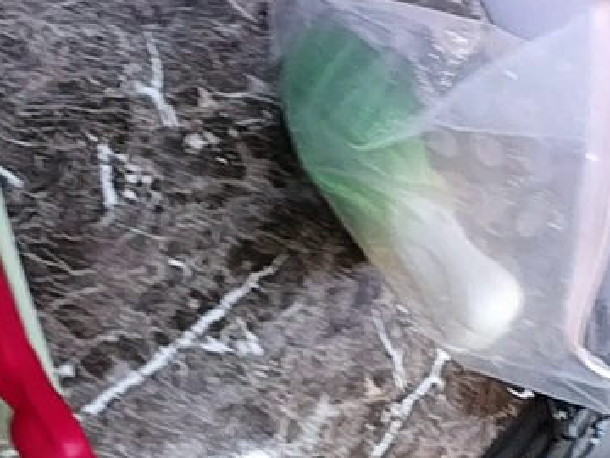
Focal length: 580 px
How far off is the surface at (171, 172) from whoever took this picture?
About 35.3 cm.
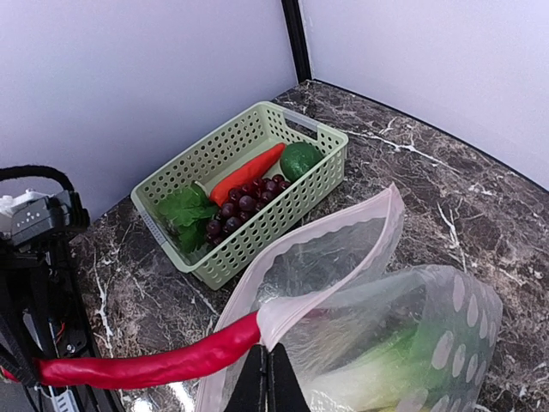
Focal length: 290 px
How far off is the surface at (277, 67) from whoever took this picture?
About 70.7 cm.
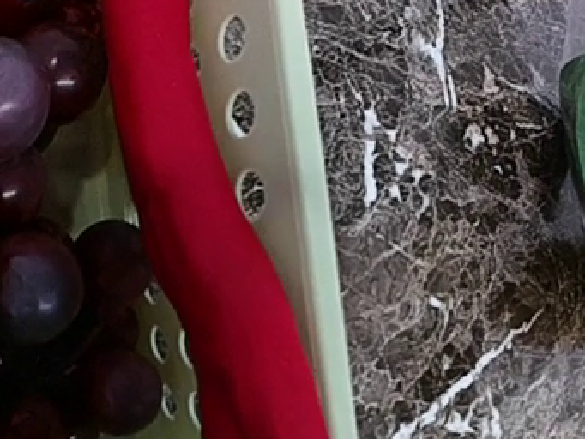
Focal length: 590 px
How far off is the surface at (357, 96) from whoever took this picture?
About 22.2 cm.
